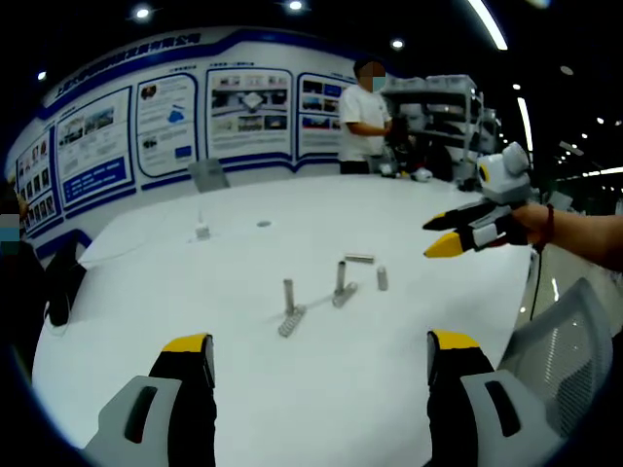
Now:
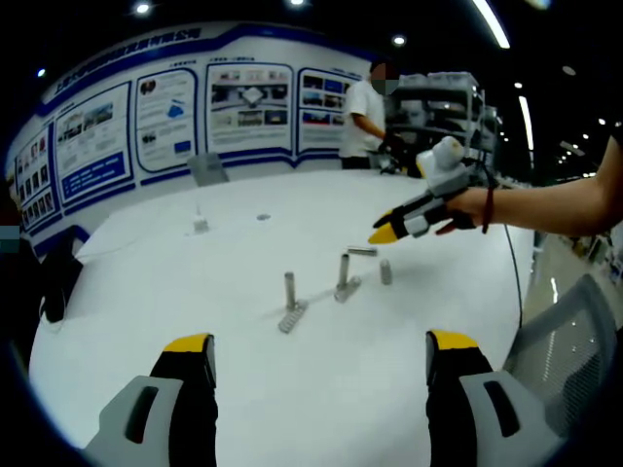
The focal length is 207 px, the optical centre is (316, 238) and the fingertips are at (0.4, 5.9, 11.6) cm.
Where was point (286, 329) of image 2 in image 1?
[286, 333]
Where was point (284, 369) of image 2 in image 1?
[284, 370]
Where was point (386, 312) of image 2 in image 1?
[383, 317]
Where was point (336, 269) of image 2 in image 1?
[333, 275]
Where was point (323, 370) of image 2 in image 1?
[321, 371]
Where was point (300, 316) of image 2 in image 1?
[299, 321]
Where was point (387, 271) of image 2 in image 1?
[384, 278]
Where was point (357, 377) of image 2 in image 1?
[354, 379]
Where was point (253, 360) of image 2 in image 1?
[254, 362]
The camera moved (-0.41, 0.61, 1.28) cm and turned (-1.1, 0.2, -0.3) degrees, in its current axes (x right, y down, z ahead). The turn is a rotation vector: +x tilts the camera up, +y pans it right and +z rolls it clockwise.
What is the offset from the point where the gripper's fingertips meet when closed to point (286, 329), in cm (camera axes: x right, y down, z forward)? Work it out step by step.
Same point in image 1: (286, 333)
Lens distortion: small
Corrected for the turn = (286, 333) rotated by (1.1, -0.2, 0.3) degrees = (285, 328)
Disparity in x = 285 − 286 = -1 px, too small to triangulate
Depth by eye ≈ 23.4 cm
Right of the camera ≈ -3.6 cm
Down from the camera ≈ 11.2 cm
From the fingertips = (right, down, depth) − fingertips = (-3.6, 11.2, 23.4) − (0.4, 5.9, 11.6) = (-4.0, 5.3, 11.8) cm
Between the fingers? no
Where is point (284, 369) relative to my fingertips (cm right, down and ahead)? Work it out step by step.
Same point in image 1: (284, 370)
Lens distortion: too large to triangulate
Depth by eye ≈ 18.7 cm
Right of the camera ≈ -3.4 cm
Down from the camera ≈ 14.0 cm
From the fingertips = (right, down, depth) − fingertips = (-3.4, 14.0, 18.7) − (0.4, 5.9, 11.6) = (-3.8, 8.1, 7.1) cm
Between the fingers? no
